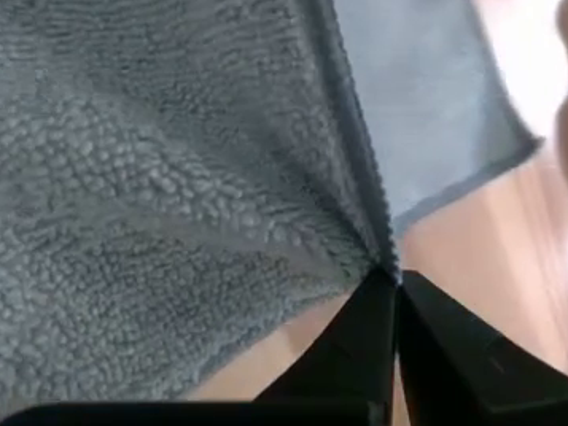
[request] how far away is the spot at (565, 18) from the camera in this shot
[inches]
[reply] around 7.7 in
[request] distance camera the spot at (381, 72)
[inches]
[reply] around 6.3 in
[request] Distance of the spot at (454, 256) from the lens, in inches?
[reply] around 6.9 in
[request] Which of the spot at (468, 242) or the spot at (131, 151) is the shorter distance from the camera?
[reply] the spot at (131, 151)
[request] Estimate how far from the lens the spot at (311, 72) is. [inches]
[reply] around 5.5 in
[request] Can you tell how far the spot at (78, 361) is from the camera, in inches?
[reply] around 4.9 in
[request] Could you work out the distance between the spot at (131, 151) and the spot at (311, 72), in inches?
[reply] around 2.0 in
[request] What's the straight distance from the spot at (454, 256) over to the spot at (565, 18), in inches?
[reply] around 4.4 in
